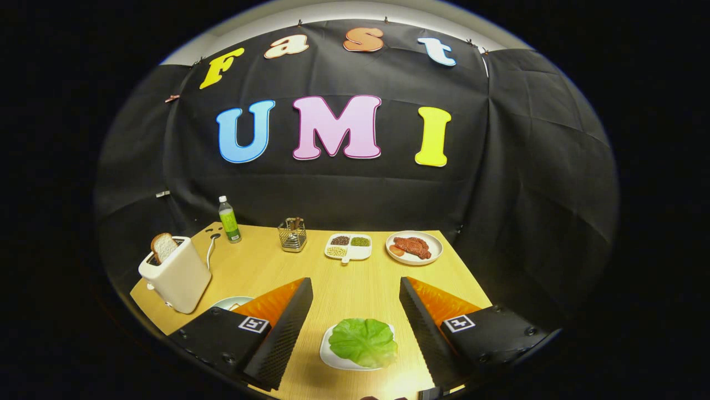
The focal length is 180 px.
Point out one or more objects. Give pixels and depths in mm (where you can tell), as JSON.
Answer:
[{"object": "toaster", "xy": [175, 275]}, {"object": "wire holder", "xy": [292, 234]}, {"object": "divided dish", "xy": [349, 248], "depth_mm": 610}, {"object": "pale wooden worktop", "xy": [338, 289], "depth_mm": 436}, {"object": "green bottle", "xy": [229, 220], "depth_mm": 585}]

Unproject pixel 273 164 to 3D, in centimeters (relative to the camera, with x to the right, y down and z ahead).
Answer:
(-37.3, -21.4, 70.7)

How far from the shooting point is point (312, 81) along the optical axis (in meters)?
0.571

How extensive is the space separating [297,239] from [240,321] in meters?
0.567

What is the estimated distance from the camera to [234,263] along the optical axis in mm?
492

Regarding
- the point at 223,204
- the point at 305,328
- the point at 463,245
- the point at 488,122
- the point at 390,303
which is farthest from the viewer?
the point at 463,245

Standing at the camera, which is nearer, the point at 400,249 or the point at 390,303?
the point at 390,303

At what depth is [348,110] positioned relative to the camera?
0.631 m

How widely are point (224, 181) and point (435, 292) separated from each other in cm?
98.5

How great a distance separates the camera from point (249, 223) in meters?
0.808

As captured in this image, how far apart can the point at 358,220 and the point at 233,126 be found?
80.3 cm

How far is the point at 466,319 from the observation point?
0.062 m

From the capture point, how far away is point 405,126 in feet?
2.194

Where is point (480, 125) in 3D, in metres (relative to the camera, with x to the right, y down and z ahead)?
(0.594, -0.463, 0.662)

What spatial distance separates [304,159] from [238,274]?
557 millimetres

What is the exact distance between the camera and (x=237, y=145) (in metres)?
0.662

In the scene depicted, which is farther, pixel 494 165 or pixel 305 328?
pixel 494 165

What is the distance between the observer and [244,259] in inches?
20.72
